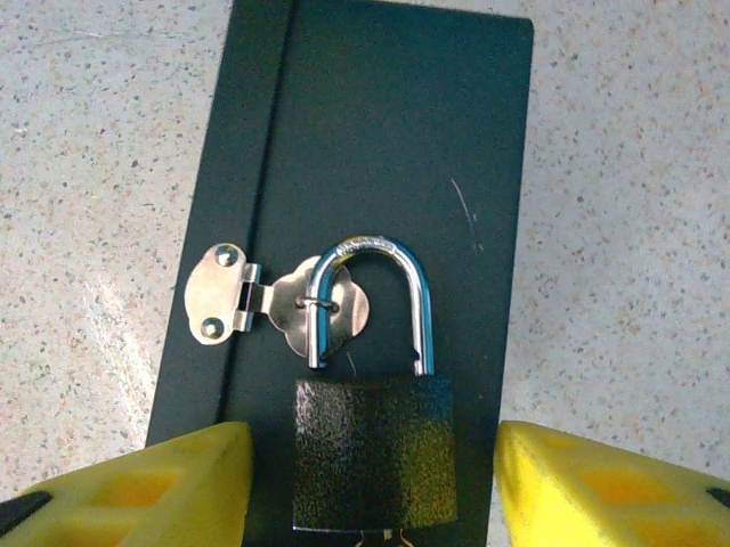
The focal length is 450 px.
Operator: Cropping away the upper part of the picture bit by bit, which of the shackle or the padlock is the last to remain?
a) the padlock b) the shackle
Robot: a) the padlock
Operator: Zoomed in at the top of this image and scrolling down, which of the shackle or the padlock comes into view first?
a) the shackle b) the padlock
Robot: a) the shackle
